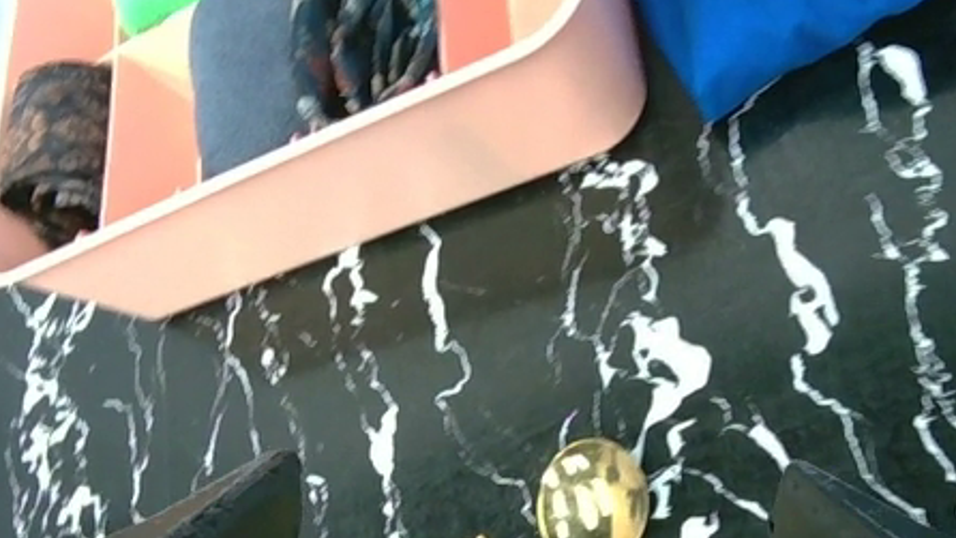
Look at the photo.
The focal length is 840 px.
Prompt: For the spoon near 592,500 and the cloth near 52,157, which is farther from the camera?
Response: The cloth.

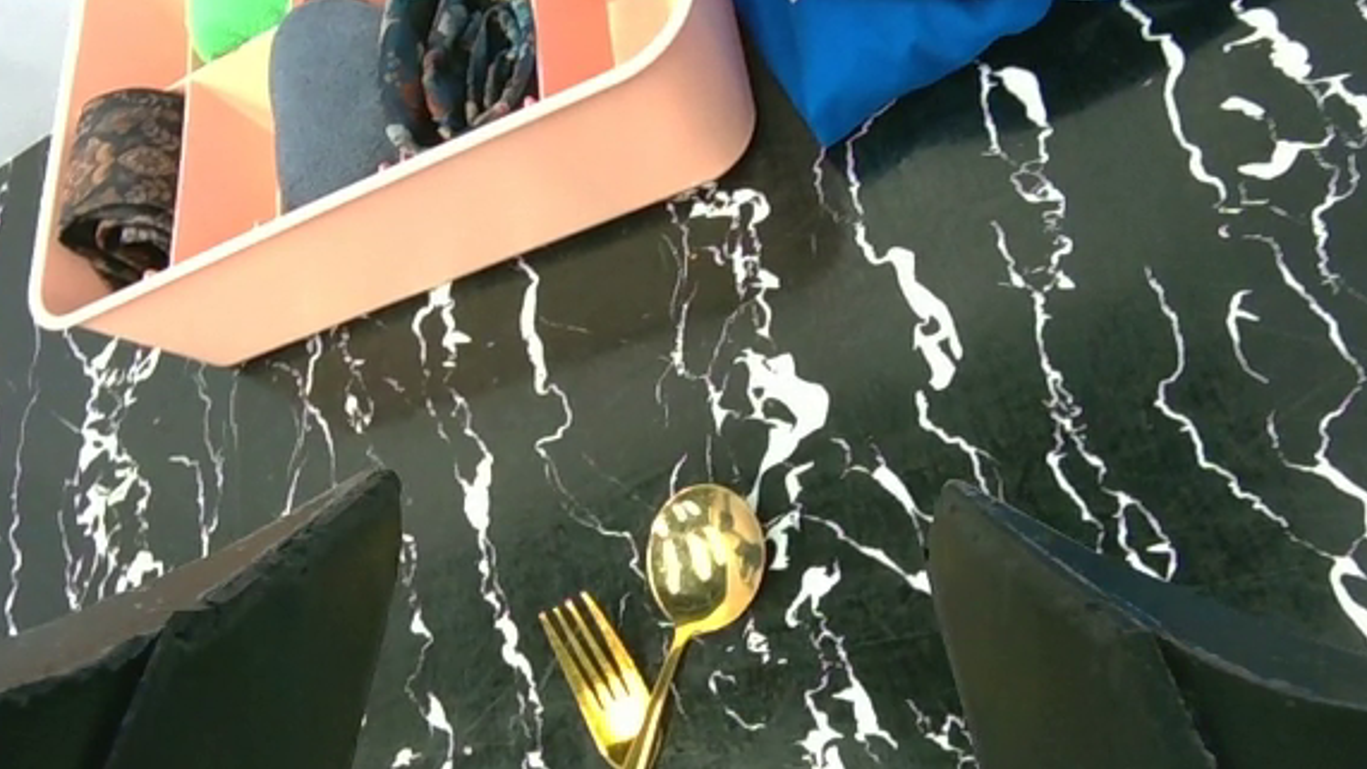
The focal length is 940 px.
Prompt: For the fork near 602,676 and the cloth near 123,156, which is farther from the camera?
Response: The cloth.

